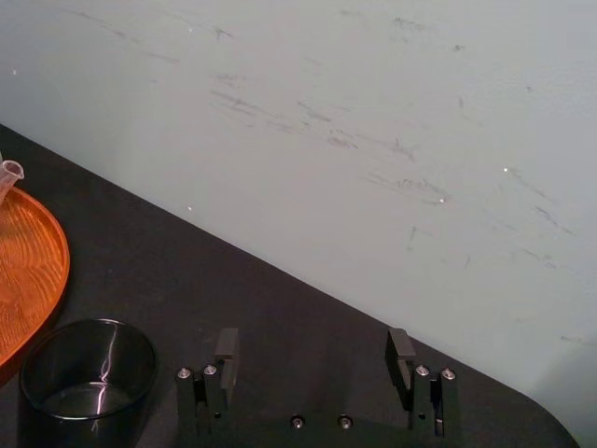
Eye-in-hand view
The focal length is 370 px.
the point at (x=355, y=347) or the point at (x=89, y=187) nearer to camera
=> point at (x=355, y=347)
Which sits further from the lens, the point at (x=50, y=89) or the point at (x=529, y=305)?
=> point at (x=50, y=89)
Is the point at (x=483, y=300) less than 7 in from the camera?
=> no
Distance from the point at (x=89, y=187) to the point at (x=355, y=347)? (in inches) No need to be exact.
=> 15
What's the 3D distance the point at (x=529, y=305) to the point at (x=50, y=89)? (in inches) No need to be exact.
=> 25
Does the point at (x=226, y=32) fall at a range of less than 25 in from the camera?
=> yes
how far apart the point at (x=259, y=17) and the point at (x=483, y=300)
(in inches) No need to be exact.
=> 15
